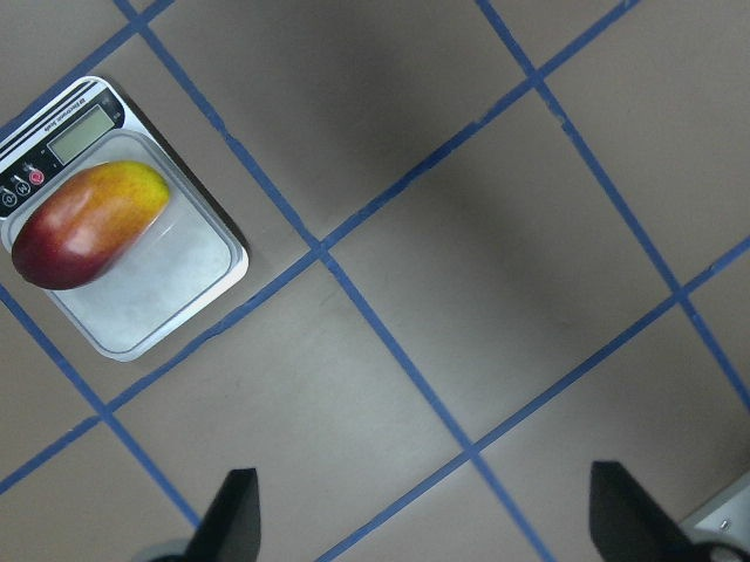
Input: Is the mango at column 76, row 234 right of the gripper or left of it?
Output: left
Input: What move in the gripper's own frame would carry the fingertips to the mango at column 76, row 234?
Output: 227 millimeters left, 66 millimeters up, 230 millimeters forward
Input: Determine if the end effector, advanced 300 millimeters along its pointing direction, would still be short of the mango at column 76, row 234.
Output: no
